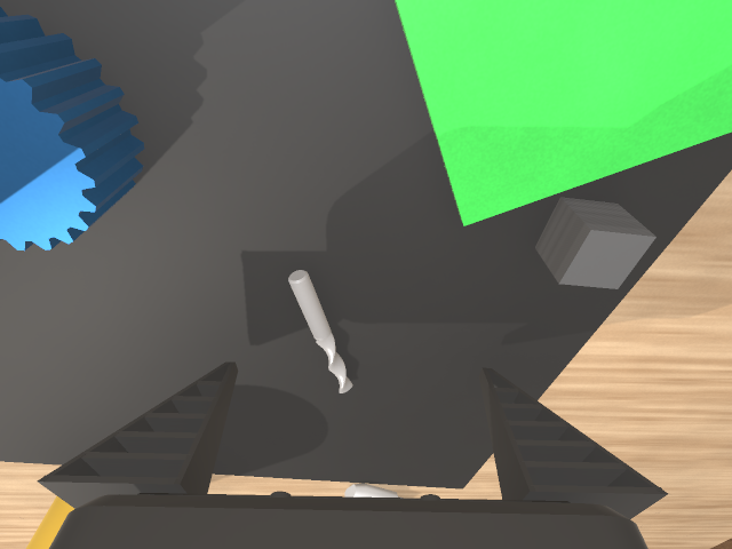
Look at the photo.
the block seen at (593, 243) distance from viewpoint ... 89 mm
shallower of the spot at (681, 109) and the spot at (264, 372) ... the spot at (681, 109)
measured depth of the gear seen at (57, 138) ... 67 mm
estimated depth of the spot at (438, 411) ... 166 mm
the spot at (645, 345) distance to camera ... 142 mm
viewer distance to the spot at (378, 93) ... 82 mm
distance the gear seen at (57, 138) to the spot at (645, 345) ... 189 mm
depth reading for the spot at (243, 82) ... 81 mm
